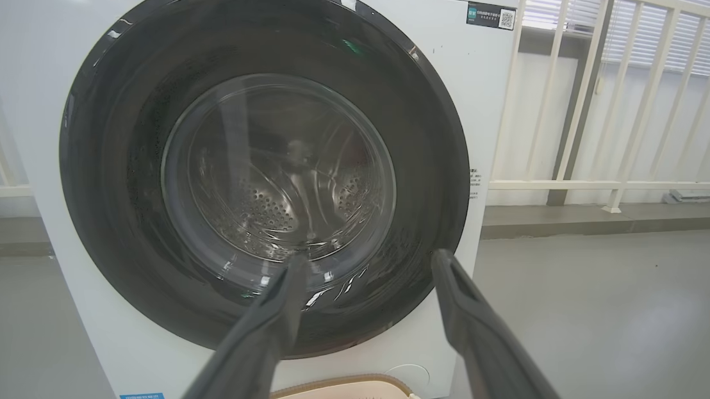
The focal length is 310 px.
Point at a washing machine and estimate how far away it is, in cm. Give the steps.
Pixel: (254, 120)
Opposite edges: (40, 209), (483, 209)
Span in the image = 483 - 40 = 443 px
Physical span ~ 59.8 cm
Depth = focal length * physical span / span in the image = 310 * 59.8 / 443 = 41.8 cm
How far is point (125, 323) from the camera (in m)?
0.447
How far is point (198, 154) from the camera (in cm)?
40.8
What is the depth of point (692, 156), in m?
1.739
